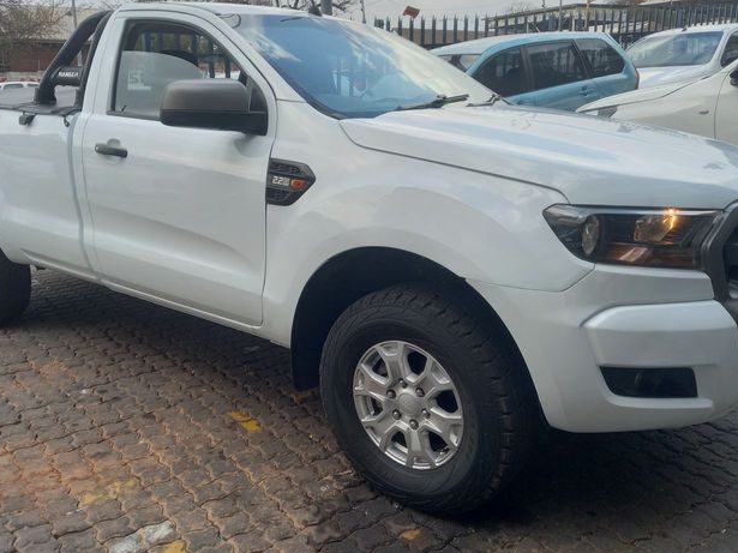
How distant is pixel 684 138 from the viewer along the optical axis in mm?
3090

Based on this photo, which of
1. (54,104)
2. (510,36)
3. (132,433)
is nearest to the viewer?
(132,433)

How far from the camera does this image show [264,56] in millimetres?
3174

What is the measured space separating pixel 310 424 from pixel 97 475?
953 mm

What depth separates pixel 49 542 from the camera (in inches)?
102

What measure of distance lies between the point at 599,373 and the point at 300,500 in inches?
47.9

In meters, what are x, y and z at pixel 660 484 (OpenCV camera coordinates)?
(1.13, 0.80, 3.05)

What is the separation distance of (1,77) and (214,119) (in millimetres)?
41862

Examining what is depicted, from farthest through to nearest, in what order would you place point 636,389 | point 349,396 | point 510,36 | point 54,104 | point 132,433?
point 510,36, point 54,104, point 132,433, point 349,396, point 636,389

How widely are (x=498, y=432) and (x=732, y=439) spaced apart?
1529 millimetres

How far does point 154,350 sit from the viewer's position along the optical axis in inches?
173

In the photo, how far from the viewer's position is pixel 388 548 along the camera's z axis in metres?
2.61

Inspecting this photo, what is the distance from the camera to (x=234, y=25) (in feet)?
11.0

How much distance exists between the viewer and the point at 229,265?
3209 millimetres

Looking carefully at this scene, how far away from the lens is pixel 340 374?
9.41 ft

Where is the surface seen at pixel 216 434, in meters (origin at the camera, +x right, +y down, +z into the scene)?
(-0.67, 0.70, 3.41)

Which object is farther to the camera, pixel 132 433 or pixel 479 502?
pixel 132 433

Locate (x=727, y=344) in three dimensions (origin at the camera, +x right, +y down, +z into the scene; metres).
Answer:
(1.07, 0.20, 2.35)

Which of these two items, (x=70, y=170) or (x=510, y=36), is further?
(x=510, y=36)

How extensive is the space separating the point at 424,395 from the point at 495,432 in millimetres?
301

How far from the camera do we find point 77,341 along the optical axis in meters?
4.55

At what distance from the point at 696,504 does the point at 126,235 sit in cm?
267
